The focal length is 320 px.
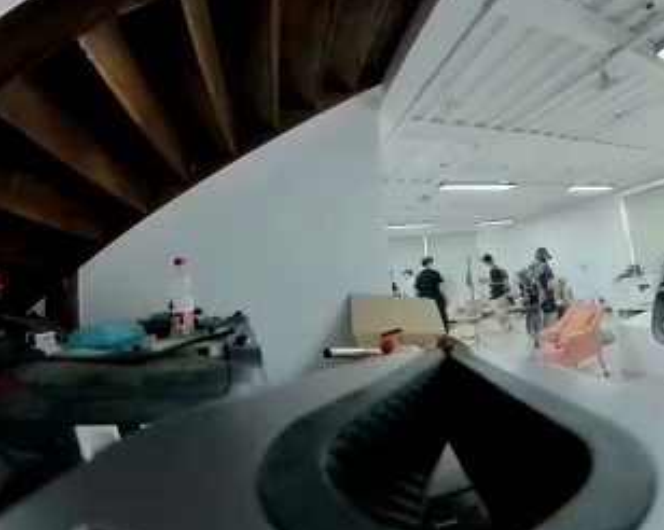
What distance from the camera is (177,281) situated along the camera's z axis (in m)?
0.91

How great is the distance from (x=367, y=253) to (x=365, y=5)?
1389 millimetres

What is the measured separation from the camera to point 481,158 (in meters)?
3.60

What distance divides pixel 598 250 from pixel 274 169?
222.90 inches

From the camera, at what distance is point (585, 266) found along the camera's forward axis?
4723 millimetres

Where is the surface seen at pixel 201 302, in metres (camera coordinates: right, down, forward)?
(-0.697, 0.211, 1.820)

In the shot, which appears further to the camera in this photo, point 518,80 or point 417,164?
point 417,164

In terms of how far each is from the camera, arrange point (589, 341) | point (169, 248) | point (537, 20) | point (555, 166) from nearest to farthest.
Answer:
point (537, 20)
point (169, 248)
point (589, 341)
point (555, 166)

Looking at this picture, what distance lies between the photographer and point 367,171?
203.7 cm

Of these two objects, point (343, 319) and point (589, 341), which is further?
point (589, 341)

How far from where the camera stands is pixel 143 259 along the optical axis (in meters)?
1.75

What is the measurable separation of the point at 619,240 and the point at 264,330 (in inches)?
227.44

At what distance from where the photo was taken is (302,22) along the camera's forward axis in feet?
3.72

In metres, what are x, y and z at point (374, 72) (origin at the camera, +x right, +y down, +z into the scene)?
(0.218, -1.272, 1.914)

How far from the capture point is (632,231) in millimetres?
4142

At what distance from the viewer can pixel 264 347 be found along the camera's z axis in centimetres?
188.5

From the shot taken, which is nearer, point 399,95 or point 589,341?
point 399,95

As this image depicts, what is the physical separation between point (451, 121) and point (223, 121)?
2.23 metres

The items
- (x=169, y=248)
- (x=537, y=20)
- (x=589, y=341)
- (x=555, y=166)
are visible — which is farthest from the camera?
(x=555, y=166)

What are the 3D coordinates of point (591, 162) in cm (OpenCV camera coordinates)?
(370.6, -138.8, 350.8)

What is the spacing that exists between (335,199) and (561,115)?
2.49 m

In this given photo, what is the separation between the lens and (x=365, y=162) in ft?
6.66

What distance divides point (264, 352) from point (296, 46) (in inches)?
61.64
